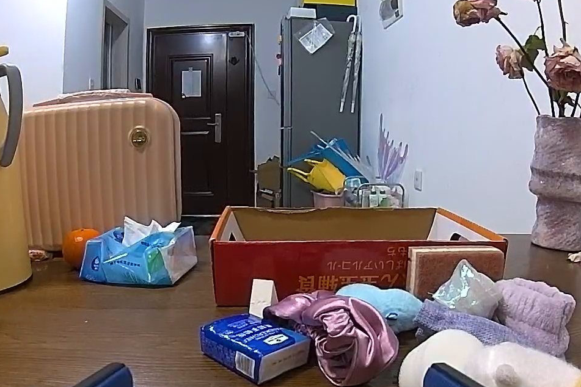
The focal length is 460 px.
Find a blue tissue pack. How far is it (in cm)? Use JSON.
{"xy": [259, 350], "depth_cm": 32.2}
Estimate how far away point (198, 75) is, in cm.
451.9
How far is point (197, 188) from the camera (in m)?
4.84
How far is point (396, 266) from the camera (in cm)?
46.6
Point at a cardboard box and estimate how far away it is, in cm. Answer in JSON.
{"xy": [300, 248], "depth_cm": 45.6}
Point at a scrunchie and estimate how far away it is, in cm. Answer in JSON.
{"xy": [354, 342], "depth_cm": 30.8}
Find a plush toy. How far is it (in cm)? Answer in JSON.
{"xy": [398, 306], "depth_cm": 39.2}
